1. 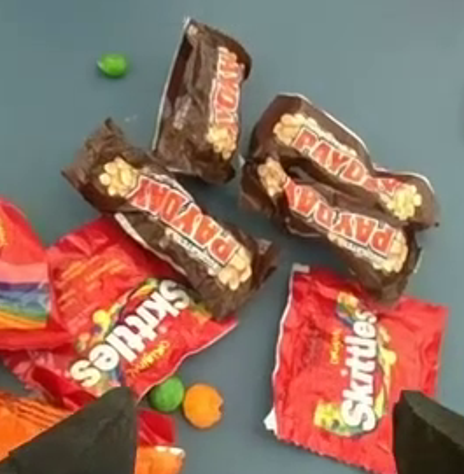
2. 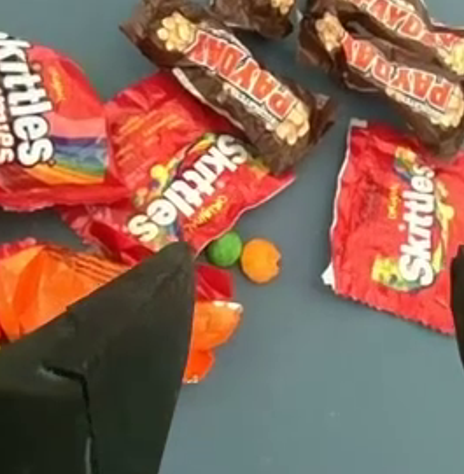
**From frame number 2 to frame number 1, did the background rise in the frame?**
no

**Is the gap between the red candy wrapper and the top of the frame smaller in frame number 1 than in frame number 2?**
no

